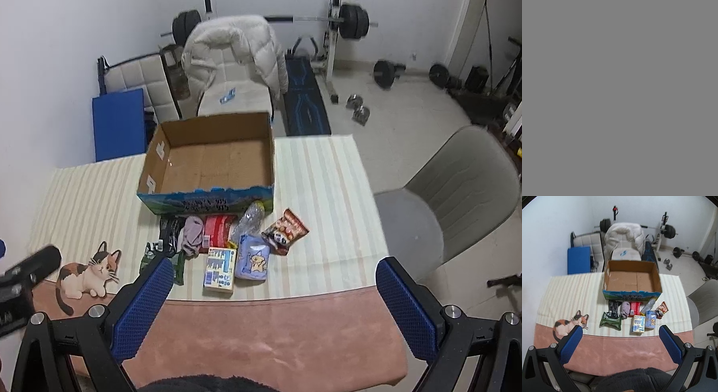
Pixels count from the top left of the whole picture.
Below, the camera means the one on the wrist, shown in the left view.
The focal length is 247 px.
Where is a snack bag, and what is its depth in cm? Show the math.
Pixel: (286, 230)
Opposite edges: (271, 245), (299, 218)
Apparent size = sqrt((299 - 271)^2 + (245 - 218)^2) = 39 px
Physical size ≈ 9.3 cm
Distance from the camera = focal length * physical size / apparent size = 247 * 9.3 / 39 = 58.9 cm
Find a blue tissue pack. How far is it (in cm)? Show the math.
Pixel: (254, 262)
Opposite edges: (249, 280), (256, 235)
Apparent size = sqrt((256 - 249)^2 + (280 - 235)^2) = 46 px
Physical size ≈ 10.3 cm
Distance from the camera = focal length * physical size / apparent size = 247 * 10.3 / 46 = 55.3 cm
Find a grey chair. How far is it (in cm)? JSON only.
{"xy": [459, 192], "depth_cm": 75.4}
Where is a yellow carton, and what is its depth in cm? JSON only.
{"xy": [220, 268], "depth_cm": 50.9}
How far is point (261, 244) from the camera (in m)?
0.550
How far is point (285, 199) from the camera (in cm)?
65.1
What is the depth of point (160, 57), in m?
1.005
